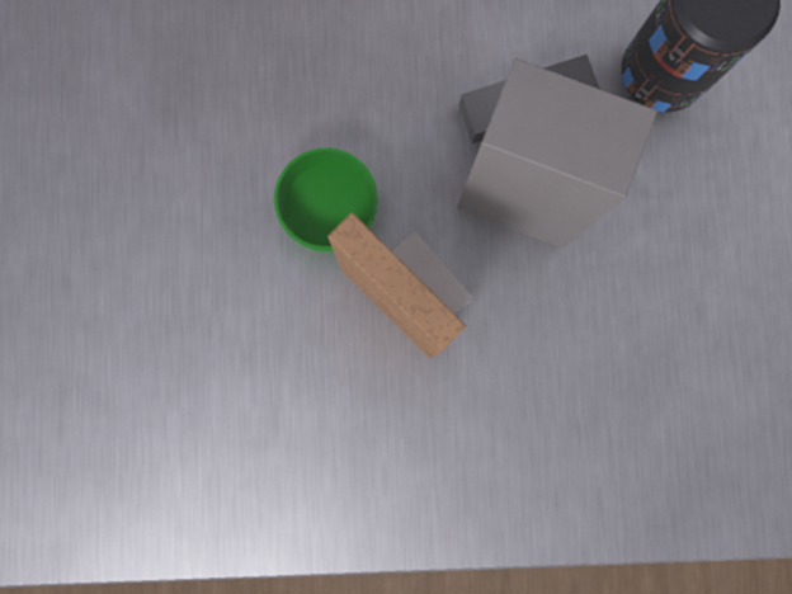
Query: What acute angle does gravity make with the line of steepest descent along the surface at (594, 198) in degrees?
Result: 0°
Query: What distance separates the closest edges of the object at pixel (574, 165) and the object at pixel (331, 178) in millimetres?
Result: 58 mm
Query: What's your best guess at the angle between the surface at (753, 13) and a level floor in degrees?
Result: 0°
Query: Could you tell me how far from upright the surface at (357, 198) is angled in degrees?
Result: 90°
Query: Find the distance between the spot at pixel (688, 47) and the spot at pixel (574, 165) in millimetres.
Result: 139 mm
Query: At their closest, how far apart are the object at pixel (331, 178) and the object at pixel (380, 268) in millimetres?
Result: 5 mm
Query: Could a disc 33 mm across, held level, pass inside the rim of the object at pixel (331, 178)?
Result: yes
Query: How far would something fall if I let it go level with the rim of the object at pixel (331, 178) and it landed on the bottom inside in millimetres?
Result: 26 mm
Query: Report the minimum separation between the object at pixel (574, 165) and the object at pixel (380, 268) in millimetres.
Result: 74 mm
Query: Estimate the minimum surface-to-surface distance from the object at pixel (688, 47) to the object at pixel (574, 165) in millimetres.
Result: 72 mm
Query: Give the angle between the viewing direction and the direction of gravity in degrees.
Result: 6°
